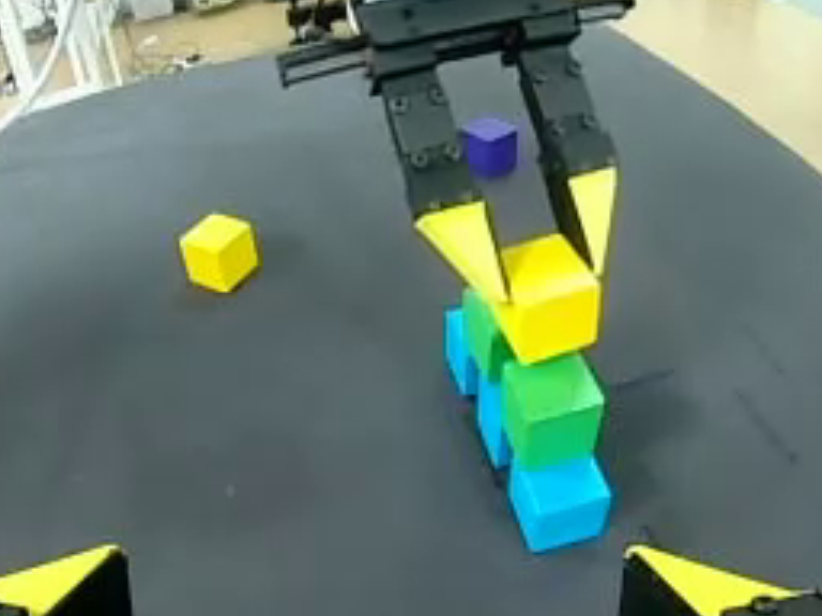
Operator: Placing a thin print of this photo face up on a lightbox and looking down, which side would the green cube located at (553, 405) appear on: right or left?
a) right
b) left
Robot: a)
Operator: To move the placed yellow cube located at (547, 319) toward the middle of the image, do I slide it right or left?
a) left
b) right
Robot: a)
